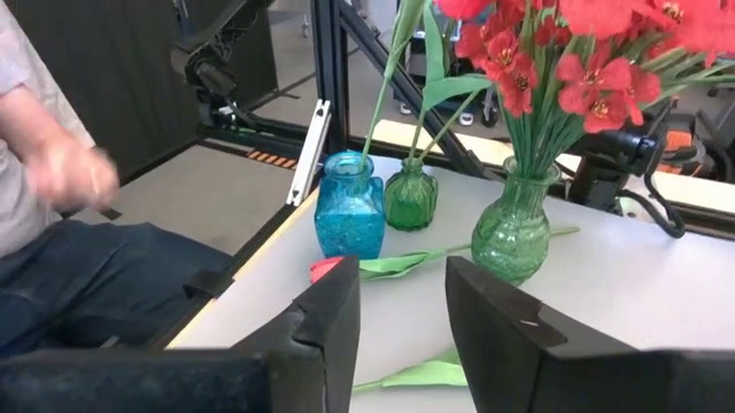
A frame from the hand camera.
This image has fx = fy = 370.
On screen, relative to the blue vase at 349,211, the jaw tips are lower.
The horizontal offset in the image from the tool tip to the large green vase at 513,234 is 12.6cm right.
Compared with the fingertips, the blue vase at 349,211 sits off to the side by 2.9cm left.
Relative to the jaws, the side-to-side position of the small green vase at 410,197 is 3.7cm right.
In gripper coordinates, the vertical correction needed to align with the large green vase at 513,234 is 9.1cm down.
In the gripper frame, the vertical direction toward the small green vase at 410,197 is down.
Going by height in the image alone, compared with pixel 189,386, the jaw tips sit higher.
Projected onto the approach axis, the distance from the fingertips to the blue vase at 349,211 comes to 22.7cm.
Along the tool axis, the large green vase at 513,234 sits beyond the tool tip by 22.4cm.
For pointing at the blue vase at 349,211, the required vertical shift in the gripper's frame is down.
